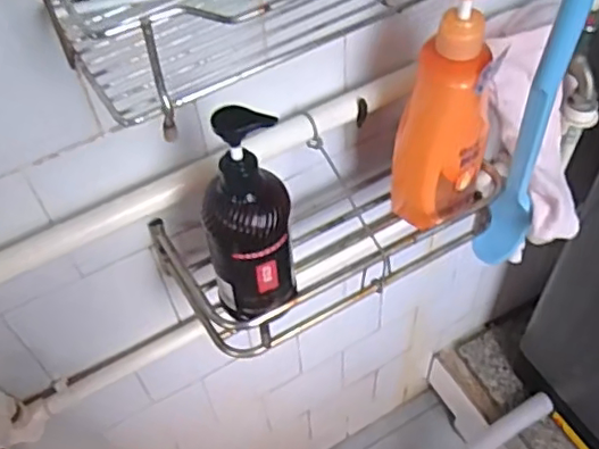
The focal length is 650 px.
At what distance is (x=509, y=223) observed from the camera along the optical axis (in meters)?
0.677

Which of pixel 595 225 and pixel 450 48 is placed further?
pixel 595 225

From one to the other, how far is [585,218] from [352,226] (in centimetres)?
41.6

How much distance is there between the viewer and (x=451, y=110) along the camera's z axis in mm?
542

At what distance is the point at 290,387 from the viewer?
40.57 inches

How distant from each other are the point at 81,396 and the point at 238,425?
382 mm

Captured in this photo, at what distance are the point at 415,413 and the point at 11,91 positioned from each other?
112.0 cm

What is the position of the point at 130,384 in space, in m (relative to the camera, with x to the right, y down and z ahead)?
(-0.209, 0.198, 0.798)

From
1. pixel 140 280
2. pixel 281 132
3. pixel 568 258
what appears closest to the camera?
pixel 281 132

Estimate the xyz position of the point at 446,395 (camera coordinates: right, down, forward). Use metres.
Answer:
(0.305, 0.356, 1.353)

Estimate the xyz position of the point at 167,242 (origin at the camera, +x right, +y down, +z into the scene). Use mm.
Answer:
(-123, 17, 610)

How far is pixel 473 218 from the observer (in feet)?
2.114

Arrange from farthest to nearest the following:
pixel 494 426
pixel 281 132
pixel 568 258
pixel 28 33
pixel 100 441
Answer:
pixel 494 426
pixel 568 258
pixel 100 441
pixel 281 132
pixel 28 33

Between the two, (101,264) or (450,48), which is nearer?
(450,48)

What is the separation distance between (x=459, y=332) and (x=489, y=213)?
2.135 ft

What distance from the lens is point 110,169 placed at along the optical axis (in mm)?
549

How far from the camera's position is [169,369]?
0.812 metres

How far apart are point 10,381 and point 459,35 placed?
54.4 cm

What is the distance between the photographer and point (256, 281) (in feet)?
1.787

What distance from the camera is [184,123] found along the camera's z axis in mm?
564

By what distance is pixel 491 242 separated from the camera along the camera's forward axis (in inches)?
27.55

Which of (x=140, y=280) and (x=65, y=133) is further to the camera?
(x=140, y=280)

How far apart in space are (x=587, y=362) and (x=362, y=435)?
0.508 metres
